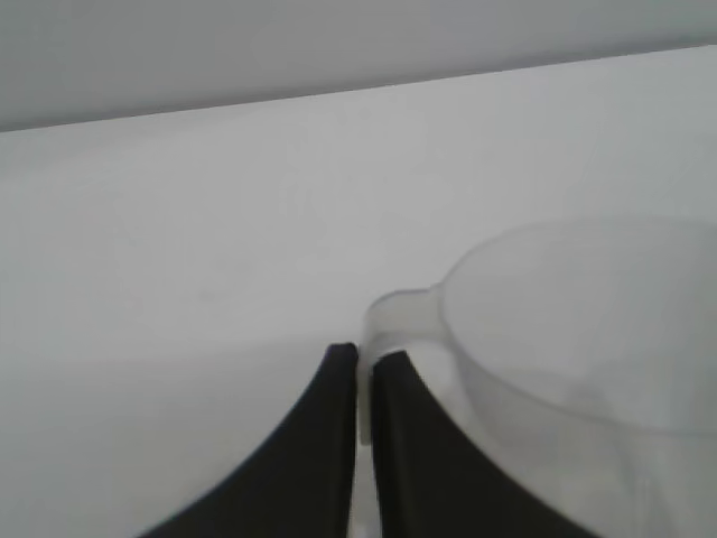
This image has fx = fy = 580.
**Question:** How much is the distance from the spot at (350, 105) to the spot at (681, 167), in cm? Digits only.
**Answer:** 17.2

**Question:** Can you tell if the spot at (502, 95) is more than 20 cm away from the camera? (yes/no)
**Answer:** Yes

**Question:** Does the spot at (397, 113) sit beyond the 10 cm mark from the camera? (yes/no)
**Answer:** Yes

